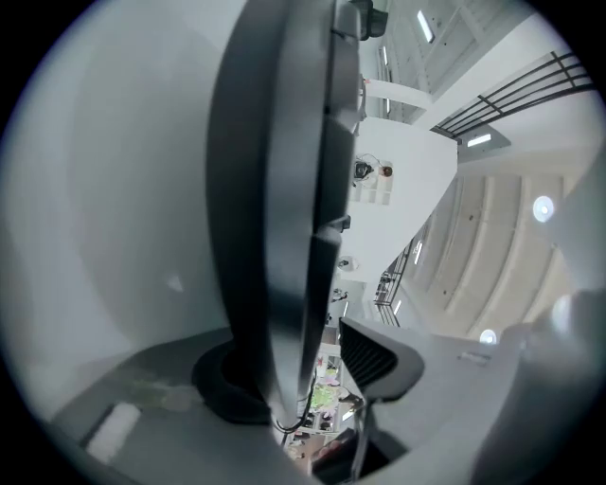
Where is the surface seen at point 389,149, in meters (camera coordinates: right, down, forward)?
(1.745, -2.050, 2.429)

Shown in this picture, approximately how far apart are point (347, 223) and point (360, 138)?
6.093 ft

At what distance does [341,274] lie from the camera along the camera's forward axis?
3.694 m

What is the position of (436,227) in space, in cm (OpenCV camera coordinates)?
(613.9, -86.0, 540.4)

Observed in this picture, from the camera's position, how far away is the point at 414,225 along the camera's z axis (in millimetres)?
2879

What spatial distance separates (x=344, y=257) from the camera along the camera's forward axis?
3493 mm

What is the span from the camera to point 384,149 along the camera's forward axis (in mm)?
2451

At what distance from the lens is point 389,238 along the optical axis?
3105 mm

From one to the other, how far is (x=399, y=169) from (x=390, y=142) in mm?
604

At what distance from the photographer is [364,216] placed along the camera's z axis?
3035 mm

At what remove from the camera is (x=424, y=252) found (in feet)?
19.991

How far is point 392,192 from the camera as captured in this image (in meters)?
2.730

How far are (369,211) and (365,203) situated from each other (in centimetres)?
22.2

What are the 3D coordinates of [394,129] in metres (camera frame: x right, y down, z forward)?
(1.875, -2.512, 2.268)

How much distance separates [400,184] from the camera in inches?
103.58
